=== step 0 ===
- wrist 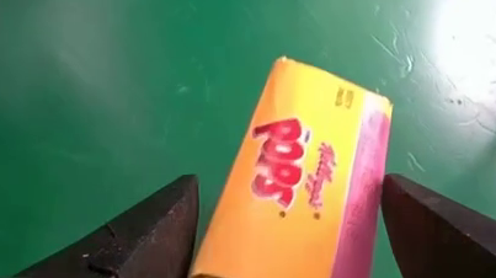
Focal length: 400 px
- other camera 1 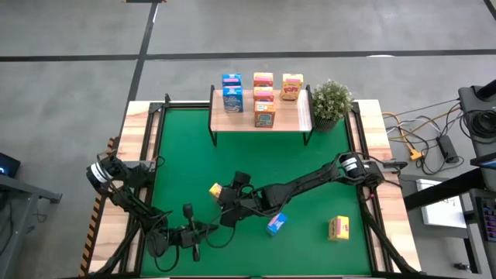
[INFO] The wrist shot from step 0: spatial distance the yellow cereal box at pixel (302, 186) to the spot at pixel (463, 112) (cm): 24
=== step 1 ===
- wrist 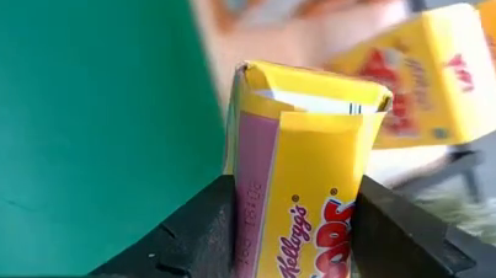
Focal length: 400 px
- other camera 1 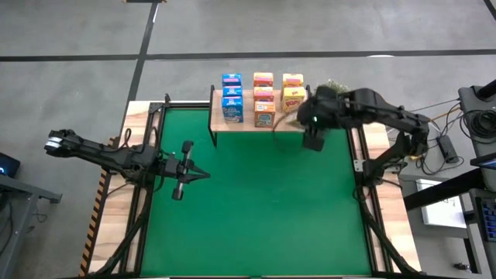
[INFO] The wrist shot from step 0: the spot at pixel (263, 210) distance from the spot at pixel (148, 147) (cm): 15
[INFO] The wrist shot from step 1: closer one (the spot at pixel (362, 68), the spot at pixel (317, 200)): spot at pixel (317, 200)
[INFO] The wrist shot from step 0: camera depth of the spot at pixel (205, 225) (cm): 21
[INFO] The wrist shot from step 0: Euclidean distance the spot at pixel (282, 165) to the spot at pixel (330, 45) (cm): 22
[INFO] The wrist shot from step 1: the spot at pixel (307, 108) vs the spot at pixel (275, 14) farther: spot at pixel (275, 14)
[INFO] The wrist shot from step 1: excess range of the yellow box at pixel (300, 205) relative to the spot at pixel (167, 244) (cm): 3
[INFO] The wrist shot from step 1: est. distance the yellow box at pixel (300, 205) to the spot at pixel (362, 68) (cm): 19
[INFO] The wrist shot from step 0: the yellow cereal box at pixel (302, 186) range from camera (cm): 10
